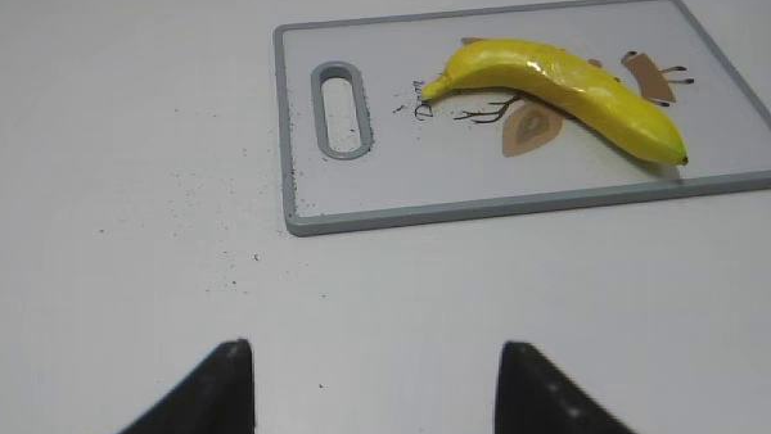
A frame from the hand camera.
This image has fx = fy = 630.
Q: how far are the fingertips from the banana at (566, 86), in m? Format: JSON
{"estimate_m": 0.382}
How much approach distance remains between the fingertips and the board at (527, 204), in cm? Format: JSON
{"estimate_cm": 29.7}
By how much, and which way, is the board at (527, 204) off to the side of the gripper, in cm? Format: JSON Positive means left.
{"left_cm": -10.5}
